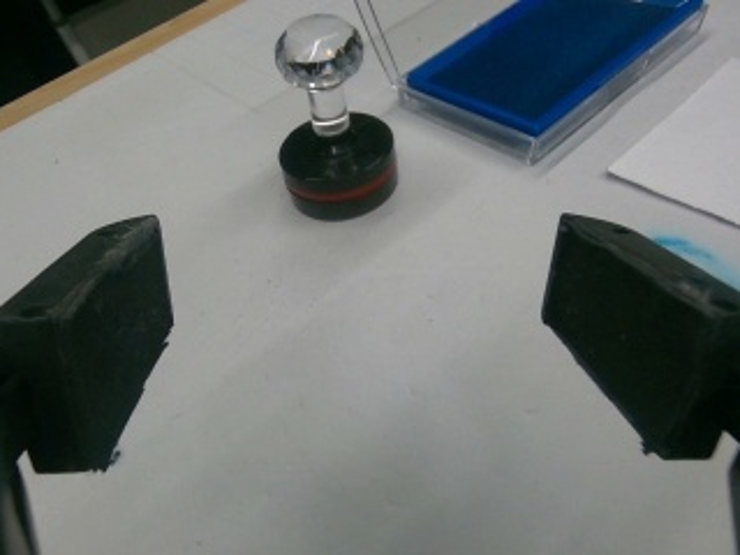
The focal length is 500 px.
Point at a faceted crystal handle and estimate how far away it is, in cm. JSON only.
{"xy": [320, 45], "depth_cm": 18.5}
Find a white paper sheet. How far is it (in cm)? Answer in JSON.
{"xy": [729, 158], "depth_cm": 20.2}
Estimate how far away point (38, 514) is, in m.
0.165
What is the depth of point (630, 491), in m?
0.136
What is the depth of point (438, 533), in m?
0.139
